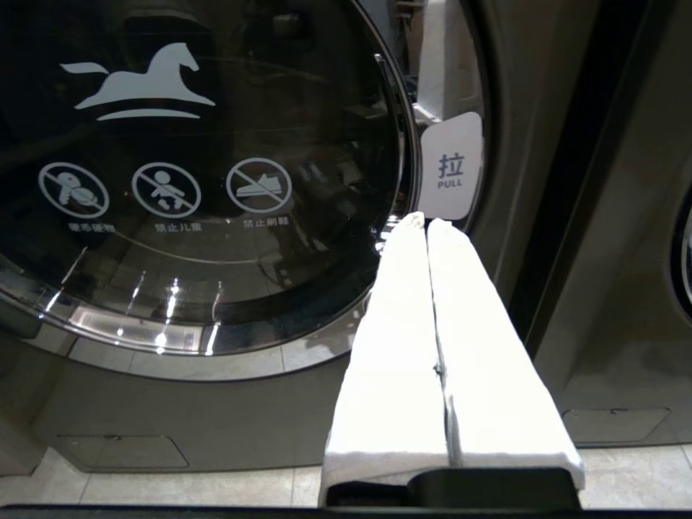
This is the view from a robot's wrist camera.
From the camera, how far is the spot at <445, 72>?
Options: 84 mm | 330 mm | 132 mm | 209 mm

330 mm

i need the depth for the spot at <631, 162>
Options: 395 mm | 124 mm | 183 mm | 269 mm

395 mm

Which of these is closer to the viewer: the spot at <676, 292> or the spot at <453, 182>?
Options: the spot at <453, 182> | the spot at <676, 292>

the spot at <453, 182>

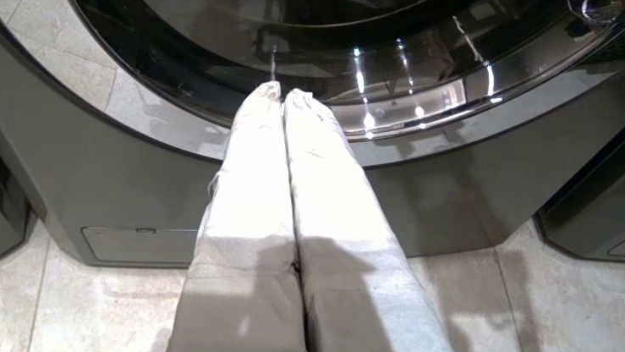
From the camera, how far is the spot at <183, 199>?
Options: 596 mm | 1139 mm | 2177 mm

596 mm

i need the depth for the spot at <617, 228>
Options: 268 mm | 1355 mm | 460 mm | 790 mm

790 mm

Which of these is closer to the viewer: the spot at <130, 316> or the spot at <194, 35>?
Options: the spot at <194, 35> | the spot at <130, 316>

the spot at <194, 35>

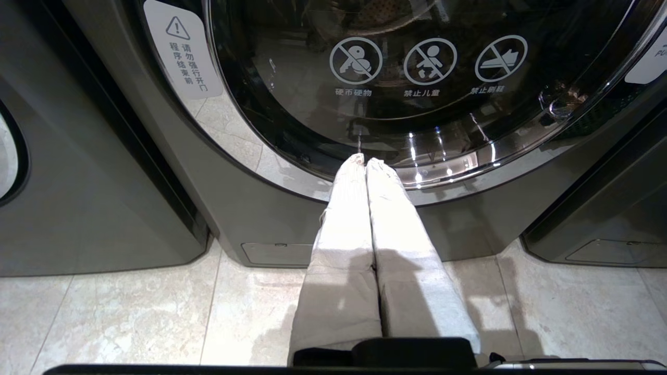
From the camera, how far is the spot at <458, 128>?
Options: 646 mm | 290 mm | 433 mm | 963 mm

433 mm

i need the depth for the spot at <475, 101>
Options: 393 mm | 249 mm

393 mm

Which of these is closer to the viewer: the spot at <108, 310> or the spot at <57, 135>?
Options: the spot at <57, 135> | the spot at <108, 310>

the spot at <57, 135>

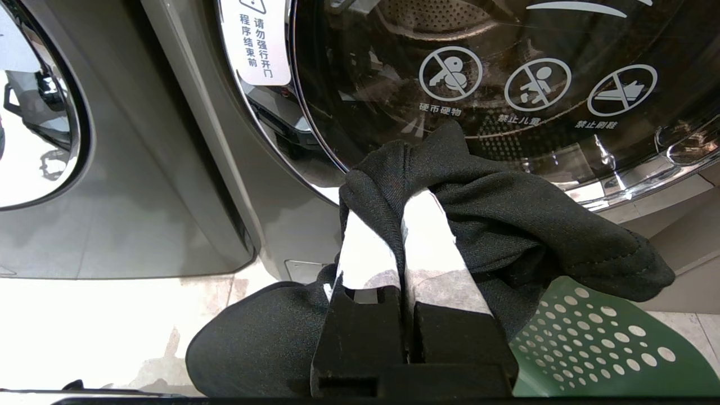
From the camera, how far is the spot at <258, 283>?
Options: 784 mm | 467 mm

784 mm

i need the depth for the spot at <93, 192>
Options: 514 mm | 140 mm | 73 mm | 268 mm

514 mm

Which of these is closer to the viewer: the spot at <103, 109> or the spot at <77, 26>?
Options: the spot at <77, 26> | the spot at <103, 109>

the spot at <77, 26>

